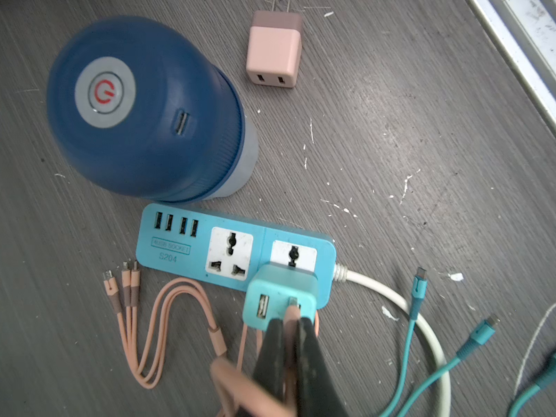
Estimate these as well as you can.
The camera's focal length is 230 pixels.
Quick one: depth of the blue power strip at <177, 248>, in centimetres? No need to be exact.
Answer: 18
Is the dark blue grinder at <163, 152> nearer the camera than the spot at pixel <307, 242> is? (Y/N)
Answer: Y
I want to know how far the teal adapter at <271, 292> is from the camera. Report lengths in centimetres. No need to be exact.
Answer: 13
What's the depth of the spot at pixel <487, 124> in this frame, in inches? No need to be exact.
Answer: 7
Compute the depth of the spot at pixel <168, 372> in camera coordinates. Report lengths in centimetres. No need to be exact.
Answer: 22
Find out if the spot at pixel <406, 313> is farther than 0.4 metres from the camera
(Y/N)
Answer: N
